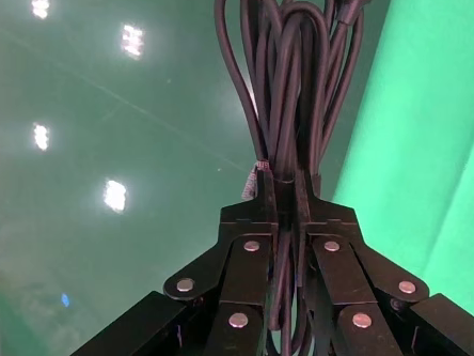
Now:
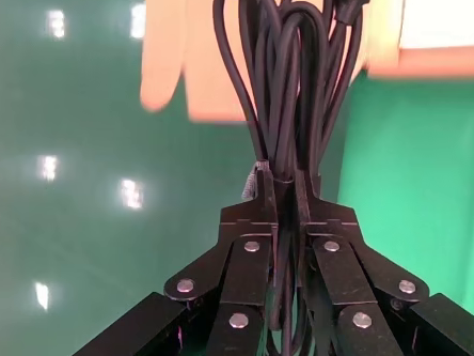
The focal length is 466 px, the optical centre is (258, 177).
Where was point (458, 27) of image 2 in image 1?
out of view
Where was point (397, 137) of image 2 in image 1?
out of view
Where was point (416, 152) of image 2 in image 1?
out of view
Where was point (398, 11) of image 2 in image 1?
out of view
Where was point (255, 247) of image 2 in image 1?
on the gripper
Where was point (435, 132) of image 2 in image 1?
out of view
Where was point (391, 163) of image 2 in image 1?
out of view
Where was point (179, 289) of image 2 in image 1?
on the gripper
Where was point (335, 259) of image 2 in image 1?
on the gripper
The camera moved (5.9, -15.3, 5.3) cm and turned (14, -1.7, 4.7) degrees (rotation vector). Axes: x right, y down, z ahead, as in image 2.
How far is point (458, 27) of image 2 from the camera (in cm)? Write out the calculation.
In image 1: out of view, so can't triangulate
Depth ≈ 31.9 cm
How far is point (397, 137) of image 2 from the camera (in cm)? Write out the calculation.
In image 1: out of view, so can't triangulate
Depth ≈ 35.4 cm
